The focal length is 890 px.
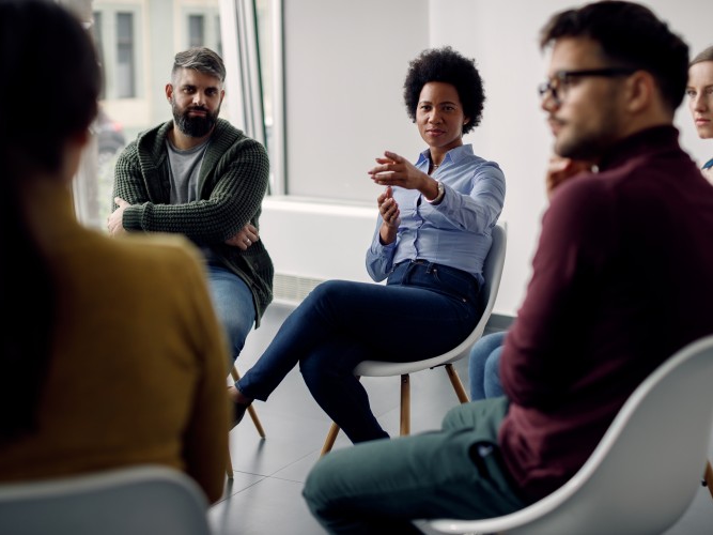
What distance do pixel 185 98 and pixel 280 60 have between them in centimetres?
279

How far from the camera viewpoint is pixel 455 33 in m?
4.68

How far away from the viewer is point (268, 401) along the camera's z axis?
3747 mm

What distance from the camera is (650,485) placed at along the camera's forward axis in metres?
1.48

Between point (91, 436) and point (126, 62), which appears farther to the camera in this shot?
point (126, 62)

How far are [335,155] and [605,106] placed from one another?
4.16 m

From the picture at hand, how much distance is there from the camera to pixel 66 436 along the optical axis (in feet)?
3.51

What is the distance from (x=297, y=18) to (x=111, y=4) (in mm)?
1201

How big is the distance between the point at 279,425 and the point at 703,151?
89.8 inches

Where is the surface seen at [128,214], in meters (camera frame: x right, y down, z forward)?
(-0.76, -0.18, 2.96)

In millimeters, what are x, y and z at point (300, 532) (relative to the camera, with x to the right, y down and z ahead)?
(-160, 761, 2558)

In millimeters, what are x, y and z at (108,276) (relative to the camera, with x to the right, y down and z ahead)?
(-302, 11, 1084)

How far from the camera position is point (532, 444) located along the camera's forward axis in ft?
4.83

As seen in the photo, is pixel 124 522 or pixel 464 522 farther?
pixel 464 522

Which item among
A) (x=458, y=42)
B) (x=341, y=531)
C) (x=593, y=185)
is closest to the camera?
(x=593, y=185)

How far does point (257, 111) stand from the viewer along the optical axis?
5942 mm

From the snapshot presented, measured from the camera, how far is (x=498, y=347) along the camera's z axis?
225 cm

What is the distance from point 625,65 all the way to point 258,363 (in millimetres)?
1475

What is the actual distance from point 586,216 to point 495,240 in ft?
4.84

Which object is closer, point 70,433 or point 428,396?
point 70,433

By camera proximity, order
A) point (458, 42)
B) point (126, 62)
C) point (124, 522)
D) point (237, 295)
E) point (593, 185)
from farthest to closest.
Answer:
point (126, 62), point (458, 42), point (237, 295), point (593, 185), point (124, 522)

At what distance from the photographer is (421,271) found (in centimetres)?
278

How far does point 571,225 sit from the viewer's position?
1.37 meters
